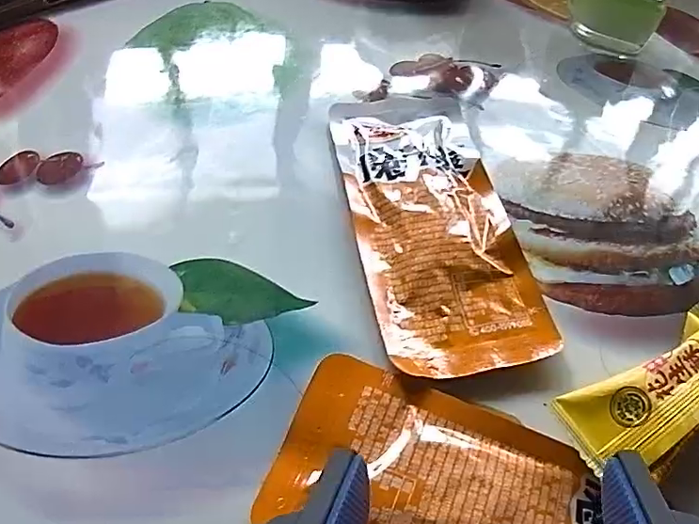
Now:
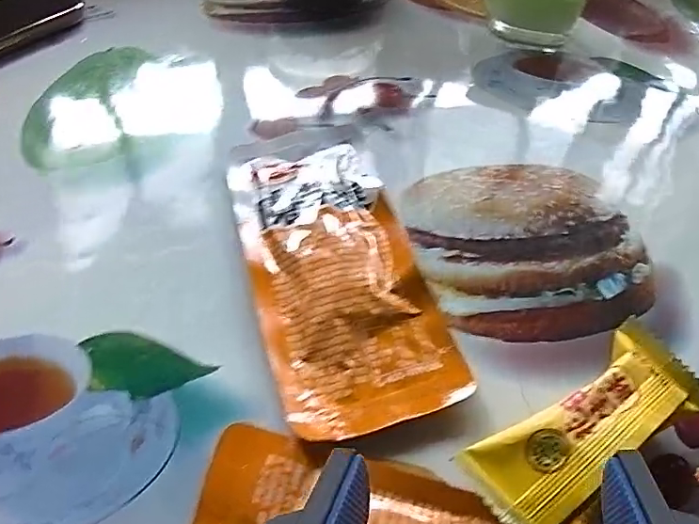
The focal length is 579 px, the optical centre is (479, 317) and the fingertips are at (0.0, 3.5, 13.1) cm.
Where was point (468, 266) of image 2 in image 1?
[555, 240]
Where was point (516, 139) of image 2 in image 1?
[594, 133]
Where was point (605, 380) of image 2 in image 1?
[682, 350]
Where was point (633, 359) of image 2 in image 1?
out of view
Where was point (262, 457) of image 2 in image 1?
[360, 388]
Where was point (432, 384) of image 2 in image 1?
[522, 339]
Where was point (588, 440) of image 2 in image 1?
[667, 400]
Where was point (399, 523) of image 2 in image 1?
[488, 462]
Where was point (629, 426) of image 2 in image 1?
out of view
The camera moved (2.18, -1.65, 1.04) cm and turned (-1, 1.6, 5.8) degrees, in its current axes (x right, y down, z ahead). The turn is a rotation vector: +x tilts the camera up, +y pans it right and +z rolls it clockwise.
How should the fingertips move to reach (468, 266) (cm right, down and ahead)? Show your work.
Match in image 1: (555, 240)
Lens distortion: small
Without the rotation = (555, 240) rotated by (1, -1.6, -5.8) degrees = (530, 223)
Shift in x = 530 - 468 = 62 px
Pixels from centre = 530 - 479 = 51 px
Depth = (focal length * move right - pixels from centre * move ahead) / shift = (579 * 2.18 - 51 * 1.04) / 62 = (1262.22 - 53.04) / 62 = 1209.18 / 62 = 19.5 cm
Right of the camera = (x - centre x) * depth / focal length = (468 - 479) * 19.5 / 579 = -0.4 cm
Down from the camera = (y - centre y) * depth / focal length = (266 - 317) * 19.5 / 579 = -1.7 cm
From the fingertips = (right, down, depth) - fingertips = (-0.4, -1.7, 19.5) - (0.0, 3.5, 13.1) = (-0.4, -5.2, 6.4) cm
If I closed now, would that point be between the fingertips? no
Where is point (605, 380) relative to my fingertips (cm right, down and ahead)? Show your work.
Match in image 1: (682, 350)
Lens distortion: too large to triangulate
Depth: about 15.6 cm
Right of the camera = (x - centre x) * depth / focal length = (605 - 479) * 15.6 / 579 = 3.4 cm
Down from the camera = (y - centre y) * depth / focal length = (380 - 317) * 15.6 / 579 = 1.7 cm
From the fingertips = (right, down, depth) - fingertips = (3.4, 1.7, 15.6) - (0.0, 3.5, 13.1) = (3.4, -1.8, 2.5) cm
If I closed now, would that point be between the fingertips? no
